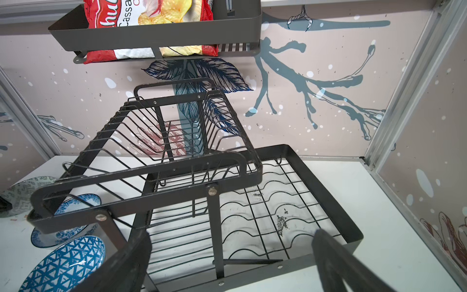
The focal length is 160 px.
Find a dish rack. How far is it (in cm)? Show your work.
Location: (234, 29)
Edges: (52, 35), (260, 27)
Size in pixels = sqrt((260 - 52)^2 + (35 - 27)^2) = 208 px
Real size ≈ 38.1 cm
Distance from the camera = focal length * real size / size in pixels = 160 * 38.1 / 208 = 29.3 cm
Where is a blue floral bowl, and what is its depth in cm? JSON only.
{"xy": [42, 240], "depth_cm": 32.4}
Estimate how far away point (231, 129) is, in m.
0.573
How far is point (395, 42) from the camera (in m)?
0.397
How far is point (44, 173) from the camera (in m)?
0.555
